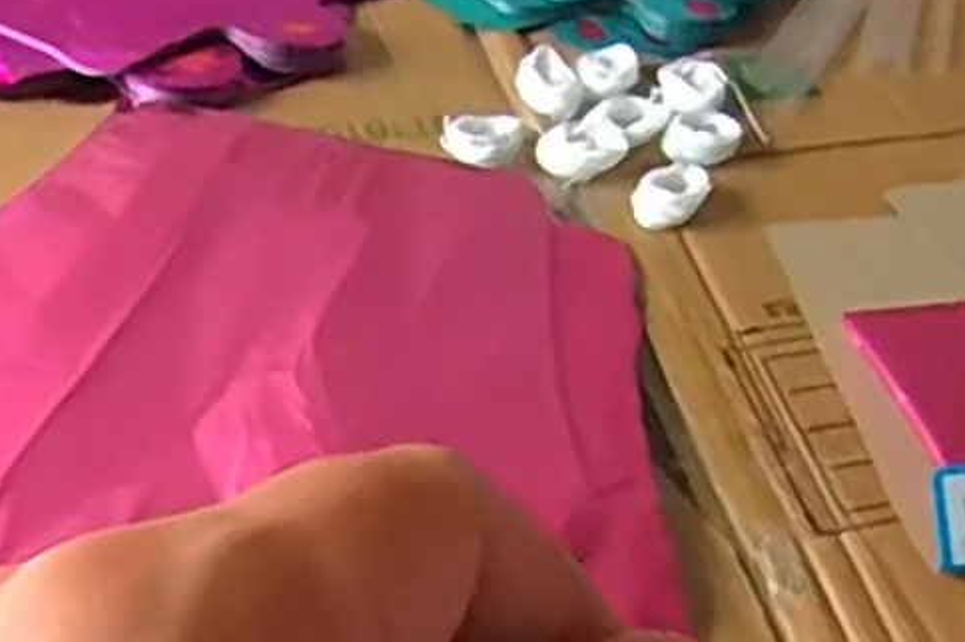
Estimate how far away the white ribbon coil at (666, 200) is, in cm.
47.0
